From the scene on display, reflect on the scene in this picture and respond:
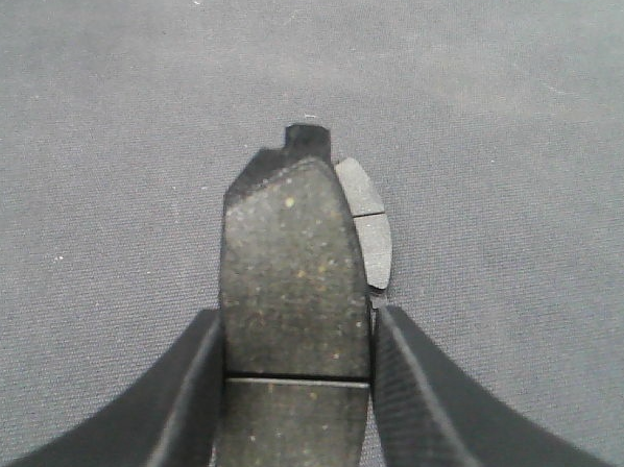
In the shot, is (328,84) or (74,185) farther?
(328,84)

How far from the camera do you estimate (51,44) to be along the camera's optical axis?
1.397ft

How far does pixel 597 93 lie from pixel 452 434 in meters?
0.449

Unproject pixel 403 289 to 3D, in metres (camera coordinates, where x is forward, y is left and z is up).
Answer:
(0.338, -0.060, -0.036)

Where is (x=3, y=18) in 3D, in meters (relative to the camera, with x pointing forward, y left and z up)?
(0.439, 0.267, 0.187)

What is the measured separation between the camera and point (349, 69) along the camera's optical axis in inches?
17.01

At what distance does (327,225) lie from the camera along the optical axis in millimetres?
114

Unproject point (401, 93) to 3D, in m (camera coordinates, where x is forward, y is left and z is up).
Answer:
(0.422, -0.074, 0.116)

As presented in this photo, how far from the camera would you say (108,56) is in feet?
1.386

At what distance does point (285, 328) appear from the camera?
0.115 m

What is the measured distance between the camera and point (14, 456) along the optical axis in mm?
277

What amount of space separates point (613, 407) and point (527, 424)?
28.6cm

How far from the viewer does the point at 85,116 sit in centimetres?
39.0

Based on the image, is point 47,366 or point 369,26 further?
point 369,26

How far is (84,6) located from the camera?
452 millimetres

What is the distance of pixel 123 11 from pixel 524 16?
367 millimetres

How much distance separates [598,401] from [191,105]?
0.343 meters

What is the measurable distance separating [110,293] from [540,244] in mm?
287

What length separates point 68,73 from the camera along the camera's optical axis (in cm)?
41.1

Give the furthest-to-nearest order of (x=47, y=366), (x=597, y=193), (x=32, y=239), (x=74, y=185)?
(x=597, y=193), (x=74, y=185), (x=32, y=239), (x=47, y=366)

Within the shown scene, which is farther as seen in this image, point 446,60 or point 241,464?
point 446,60

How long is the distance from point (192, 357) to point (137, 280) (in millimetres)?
249

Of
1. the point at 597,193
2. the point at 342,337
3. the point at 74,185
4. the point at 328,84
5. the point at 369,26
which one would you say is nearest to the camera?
the point at 342,337
